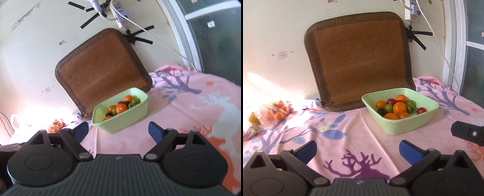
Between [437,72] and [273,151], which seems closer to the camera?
[273,151]

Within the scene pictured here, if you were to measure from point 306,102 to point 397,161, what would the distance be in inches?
14.99

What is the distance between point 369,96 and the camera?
1.320ft

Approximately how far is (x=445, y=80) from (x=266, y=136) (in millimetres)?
840

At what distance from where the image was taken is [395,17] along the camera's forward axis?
439mm

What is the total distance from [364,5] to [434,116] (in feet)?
1.485

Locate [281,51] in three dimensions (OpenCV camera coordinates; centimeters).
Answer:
(-28.9, -17.4, 38.7)

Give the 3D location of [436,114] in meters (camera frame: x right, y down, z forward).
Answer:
(0.224, 0.044, 0.361)

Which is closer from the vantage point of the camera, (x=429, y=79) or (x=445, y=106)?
(x=445, y=106)

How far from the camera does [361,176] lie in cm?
19.8

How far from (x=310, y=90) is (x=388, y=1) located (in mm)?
474

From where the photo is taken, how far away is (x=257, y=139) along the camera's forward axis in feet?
0.940

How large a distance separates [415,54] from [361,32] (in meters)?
0.271

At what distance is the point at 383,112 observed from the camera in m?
0.363

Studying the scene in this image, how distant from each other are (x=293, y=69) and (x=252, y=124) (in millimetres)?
244

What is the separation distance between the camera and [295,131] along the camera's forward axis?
0.326 m

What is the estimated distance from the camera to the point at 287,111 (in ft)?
1.404

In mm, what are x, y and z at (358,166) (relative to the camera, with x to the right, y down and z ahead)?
(-9, 125, 219)

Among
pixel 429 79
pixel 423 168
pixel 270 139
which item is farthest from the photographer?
pixel 429 79

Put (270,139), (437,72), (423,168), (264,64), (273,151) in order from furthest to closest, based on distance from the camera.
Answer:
(437,72), (264,64), (270,139), (273,151), (423,168)

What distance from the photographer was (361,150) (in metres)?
0.258

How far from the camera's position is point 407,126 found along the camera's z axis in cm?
28.1

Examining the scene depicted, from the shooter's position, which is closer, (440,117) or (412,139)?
(412,139)
